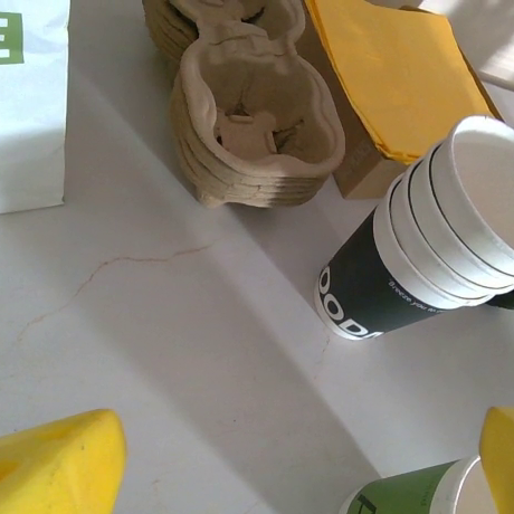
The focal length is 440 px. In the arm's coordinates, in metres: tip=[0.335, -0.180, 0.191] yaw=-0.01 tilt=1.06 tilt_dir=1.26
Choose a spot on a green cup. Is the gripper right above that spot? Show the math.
Green cup: pixel (444, 500)
Spot straight below the gripper: (145, 487)
Error right in the picture ≈ 0.106 m
Error up in the picture ≈ -0.008 m
Picture right, in the arm's axes = (cos(yaw), sin(yaw)) = (cos(-0.01), sin(-0.01)) = (1.000, -0.010)
Picture up, in the arm's axes = (-sin(yaw), cos(yaw)) = (0.010, 1.000)
Move = error right * picture right + error up * picture up = 0.106 * (1.000, -0.010) + (-0.008) * (0.010, 1.000) = (0.106, -0.009) m
Target = tip + move = (0.335, -0.180) + (0.106, -0.009) = (0.441, -0.189) m
Length of the move = sqrt(0.106^2 + (-0.009)^2) = 0.106 m
Lined up (within 0.02 m)? 0.106 >= 0.02, so no
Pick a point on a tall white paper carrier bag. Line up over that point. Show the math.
Tall white paper carrier bag: pixel (1, 49)
Spot straight below the gripper: (145, 487)
Error right in the picture ≈ -0.098 m
Error up in the picture ≈ 0.136 m
Picture right, in the arm's axes = (cos(yaw), sin(yaw)) = (cos(-0.01), sin(-0.01)) = (1.000, -0.010)
Picture up, in the arm's axes = (-sin(yaw), cos(yaw)) = (0.010, 1.000)
Move = error right * picture right + error up * picture up = -0.098 * (1.000, -0.010) + 0.136 * (0.010, 1.000) = (-0.097, 0.137) m
Target = tip + move = (0.335, -0.180) + (-0.097, 0.137) = (0.238, -0.043) m
Length of the move = sqrt((-0.097)^2 + 0.137^2) = 0.168 m
Lined up to begin with (within 0.02 m)? 0.168 >= 0.02, so no
